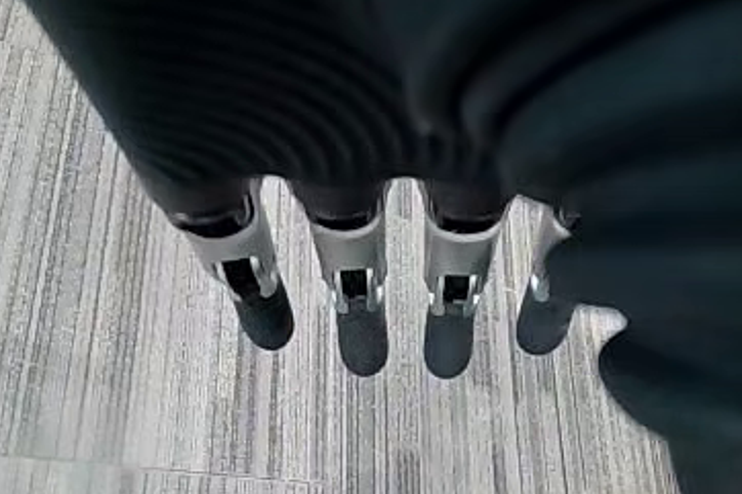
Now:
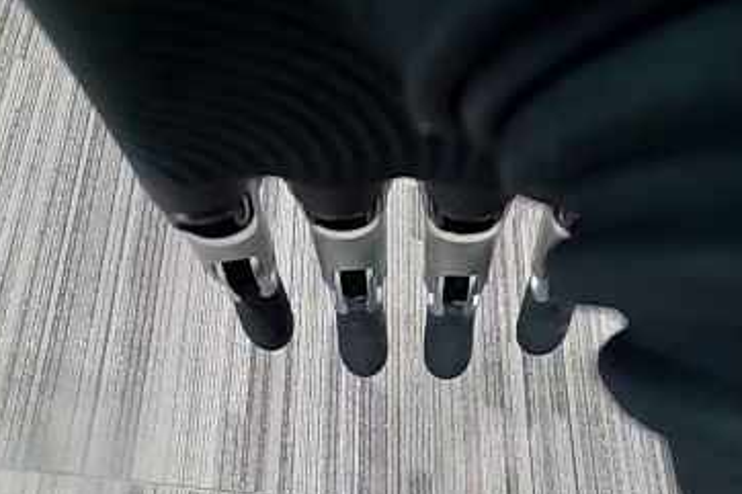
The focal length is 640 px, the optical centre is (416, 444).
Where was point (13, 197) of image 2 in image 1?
out of view
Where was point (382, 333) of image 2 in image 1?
on the gripper
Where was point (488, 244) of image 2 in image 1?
on the gripper
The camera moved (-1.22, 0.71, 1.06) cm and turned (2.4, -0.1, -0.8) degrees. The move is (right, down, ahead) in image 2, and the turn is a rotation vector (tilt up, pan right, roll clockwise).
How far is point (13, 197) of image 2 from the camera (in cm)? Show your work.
Match in image 1: out of view, so can't triangulate
Depth by eye ≈ 63.8 cm
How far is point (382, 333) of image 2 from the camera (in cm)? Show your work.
Match in image 1: it moves with the camera, so can't triangulate
Depth by eye ≈ 18.9 cm
